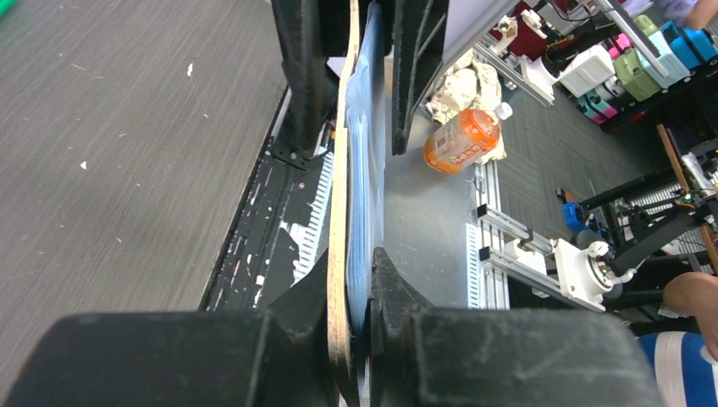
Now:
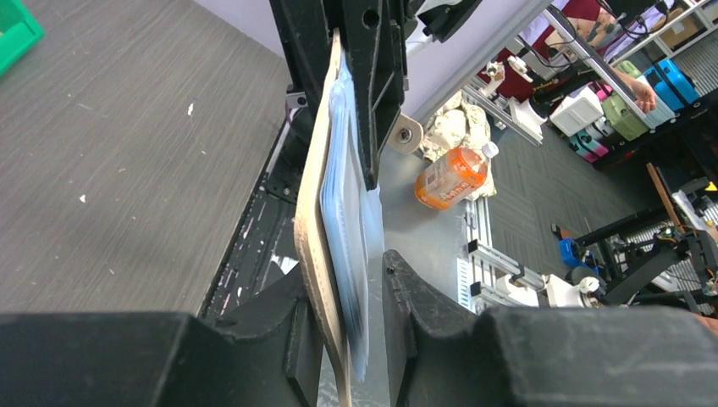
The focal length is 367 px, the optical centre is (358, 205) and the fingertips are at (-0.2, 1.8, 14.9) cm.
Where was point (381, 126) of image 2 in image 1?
[419, 79]
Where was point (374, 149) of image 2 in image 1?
[410, 108]
